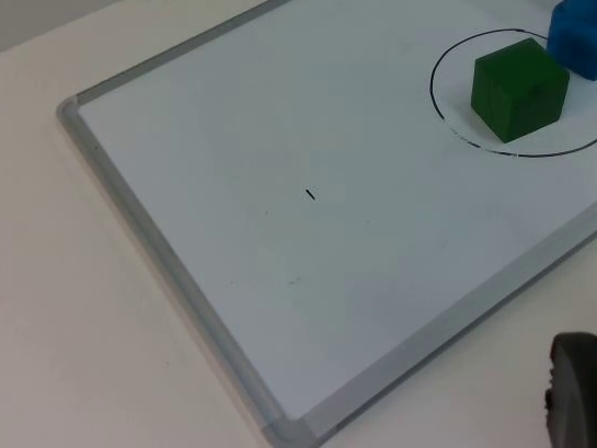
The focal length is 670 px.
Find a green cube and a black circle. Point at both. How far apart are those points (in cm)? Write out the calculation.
Green cube: at (520, 85), depth ≈ 48.4 cm
Black circle: at (572, 151), depth ≈ 50.4 cm
Difference in the image plane ≈ 6.3 cm
Depth difference = 50.4 - 48.4 = 2.0 cm
Straight-line distance = √(difference in the image plane² + depth difference²) = √(6.3² + 2.0²) = 6.6 cm
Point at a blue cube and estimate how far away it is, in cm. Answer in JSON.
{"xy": [596, 20], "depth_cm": 51.6}
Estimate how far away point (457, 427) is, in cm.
38.4
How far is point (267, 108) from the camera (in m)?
0.574
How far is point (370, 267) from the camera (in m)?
0.458
